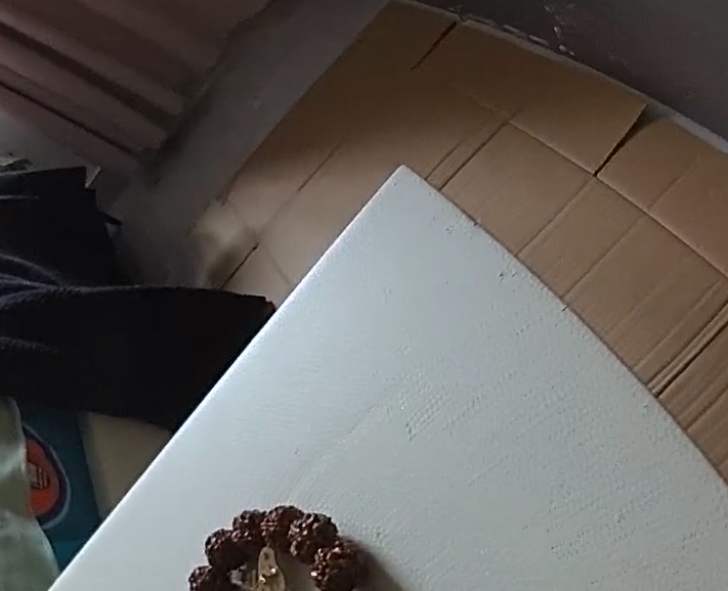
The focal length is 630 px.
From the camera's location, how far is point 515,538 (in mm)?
179

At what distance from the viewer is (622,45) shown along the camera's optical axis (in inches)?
27.03

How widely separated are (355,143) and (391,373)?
34.88 inches

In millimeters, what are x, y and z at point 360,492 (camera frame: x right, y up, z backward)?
(-1, -72, -224)

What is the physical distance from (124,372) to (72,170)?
1.810ft

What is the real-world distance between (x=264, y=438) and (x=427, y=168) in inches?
28.77

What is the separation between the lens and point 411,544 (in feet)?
0.661

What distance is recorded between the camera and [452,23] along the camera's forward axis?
105.8 centimetres

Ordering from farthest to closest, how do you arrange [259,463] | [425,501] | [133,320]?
[133,320] → [259,463] → [425,501]

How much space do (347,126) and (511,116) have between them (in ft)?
1.093

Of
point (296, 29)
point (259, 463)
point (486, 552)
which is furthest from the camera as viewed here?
point (296, 29)

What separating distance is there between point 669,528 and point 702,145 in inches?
26.04

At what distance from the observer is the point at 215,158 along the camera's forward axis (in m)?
1.366

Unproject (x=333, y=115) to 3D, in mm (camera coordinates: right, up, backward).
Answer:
(-48, 342, -1154)

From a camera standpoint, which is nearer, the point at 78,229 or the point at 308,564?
the point at 308,564

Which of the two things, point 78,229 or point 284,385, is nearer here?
point 284,385

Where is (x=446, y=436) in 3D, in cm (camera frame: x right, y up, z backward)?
(2.9, -4.7, -21.2)

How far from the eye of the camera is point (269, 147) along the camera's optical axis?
1241 millimetres

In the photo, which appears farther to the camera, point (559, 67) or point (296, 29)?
point (296, 29)

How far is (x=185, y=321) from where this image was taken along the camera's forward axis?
897 millimetres

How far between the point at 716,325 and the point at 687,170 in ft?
0.654

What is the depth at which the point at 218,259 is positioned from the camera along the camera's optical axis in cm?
118.9

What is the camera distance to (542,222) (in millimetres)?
769
